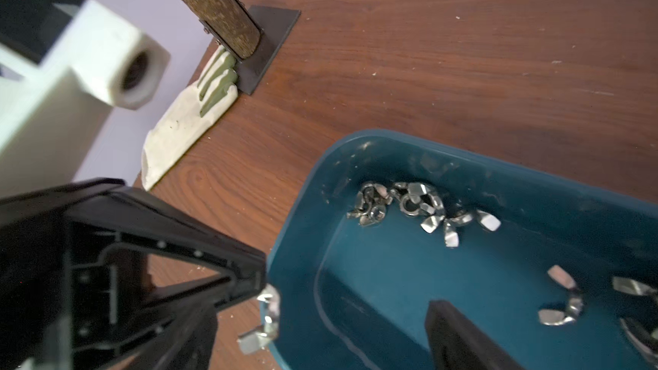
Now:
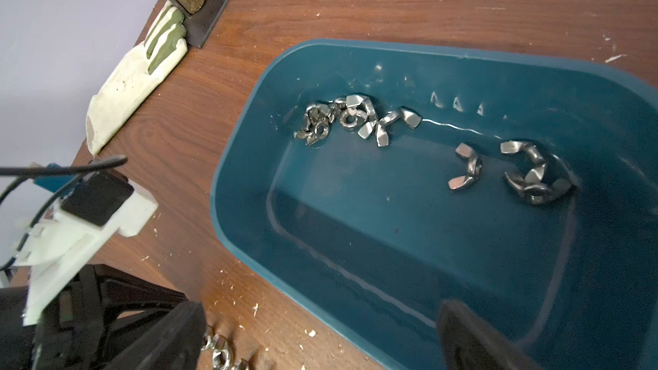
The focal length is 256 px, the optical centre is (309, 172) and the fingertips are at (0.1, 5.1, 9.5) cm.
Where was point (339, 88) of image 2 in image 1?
[400, 170]
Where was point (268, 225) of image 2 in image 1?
[315, 312]
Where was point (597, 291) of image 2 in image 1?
out of view
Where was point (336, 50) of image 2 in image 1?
[405, 144]
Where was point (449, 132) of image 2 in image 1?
[538, 243]
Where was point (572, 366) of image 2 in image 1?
out of view
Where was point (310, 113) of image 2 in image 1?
[366, 192]
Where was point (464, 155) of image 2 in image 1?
[561, 283]
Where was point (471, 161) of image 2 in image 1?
[573, 298]
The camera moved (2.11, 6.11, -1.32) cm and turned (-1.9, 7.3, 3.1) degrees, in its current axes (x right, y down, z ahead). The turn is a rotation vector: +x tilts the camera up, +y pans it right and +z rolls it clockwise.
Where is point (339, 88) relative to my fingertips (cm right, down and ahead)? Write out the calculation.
Same point in image 1: (400, 170)
Lens distortion: small, but non-square pixels can throw off triangulation
Depth by eye ~ 23.3 cm
Right of the camera ~ 2.8 cm
Down from the camera ~ -7.1 cm
From the fingertips = (right, down, depth) - fingertips = (2.8, -7.1, 23.3) - (0.1, 5.1, 9.5) = (2.7, -12.2, 13.8) cm
Would closing now pinch that exact spot? no
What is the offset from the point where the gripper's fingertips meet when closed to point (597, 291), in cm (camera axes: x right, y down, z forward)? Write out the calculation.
Same point in image 1: out of view, so can't triangulate
Depth by eye ~ 13.0 cm
Right of the camera ~ 14.7 cm
Down from the camera ~ 5.7 cm
From the fingertips = (right, down, depth) - fingertips = (14.7, 5.7, 13.0) - (0.1, 5.1, 9.5) = (14.6, 0.6, 3.5) cm
Would closing now pinch that exact spot? no
